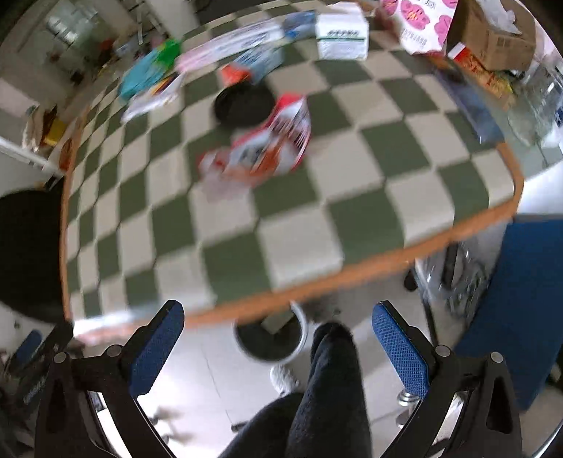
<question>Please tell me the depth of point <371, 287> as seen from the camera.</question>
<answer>87.1 cm</answer>
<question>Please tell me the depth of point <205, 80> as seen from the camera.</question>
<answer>31.1 cm</answer>
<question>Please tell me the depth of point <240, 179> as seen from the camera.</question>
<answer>24.9 cm</answer>
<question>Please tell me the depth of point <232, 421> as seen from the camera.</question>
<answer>82.9 cm</answer>
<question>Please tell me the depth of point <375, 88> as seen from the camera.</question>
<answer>25.3 cm</answer>
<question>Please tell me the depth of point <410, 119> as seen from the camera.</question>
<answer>23.4 cm</answer>
